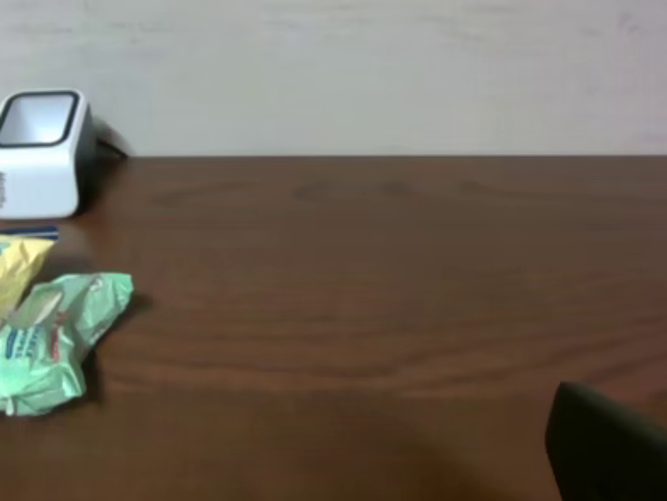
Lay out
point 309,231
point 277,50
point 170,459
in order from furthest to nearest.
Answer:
point 277,50
point 309,231
point 170,459

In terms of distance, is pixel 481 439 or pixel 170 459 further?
pixel 481 439

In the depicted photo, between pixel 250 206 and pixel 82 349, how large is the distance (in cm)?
23.4

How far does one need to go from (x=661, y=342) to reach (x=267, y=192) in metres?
0.337

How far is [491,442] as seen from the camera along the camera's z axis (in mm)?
304

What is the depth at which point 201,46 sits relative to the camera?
551mm

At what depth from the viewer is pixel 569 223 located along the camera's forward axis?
513 millimetres

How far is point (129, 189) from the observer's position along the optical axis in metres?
0.536

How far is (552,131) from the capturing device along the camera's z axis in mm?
639

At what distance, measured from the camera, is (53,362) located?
0.278 metres

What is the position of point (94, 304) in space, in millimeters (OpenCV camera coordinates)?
(-152, 35, 335)

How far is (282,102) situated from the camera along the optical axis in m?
0.592

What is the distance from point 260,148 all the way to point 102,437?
0.398 meters

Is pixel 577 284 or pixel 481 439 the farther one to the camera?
pixel 577 284

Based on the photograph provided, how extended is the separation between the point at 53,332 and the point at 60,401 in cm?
4.1

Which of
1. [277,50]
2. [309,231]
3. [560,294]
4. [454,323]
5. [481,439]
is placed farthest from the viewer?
[277,50]

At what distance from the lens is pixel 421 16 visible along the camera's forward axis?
1.834 feet

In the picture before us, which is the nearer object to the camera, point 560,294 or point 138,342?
point 138,342

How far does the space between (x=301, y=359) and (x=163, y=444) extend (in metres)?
0.099

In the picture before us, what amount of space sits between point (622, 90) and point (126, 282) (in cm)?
55.0

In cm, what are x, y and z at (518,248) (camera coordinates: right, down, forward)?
(14.8, -0.2, 47.2)

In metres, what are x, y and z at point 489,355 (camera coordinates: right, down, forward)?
(0.096, 0.066, 0.361)

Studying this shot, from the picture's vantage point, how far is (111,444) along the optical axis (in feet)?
0.928
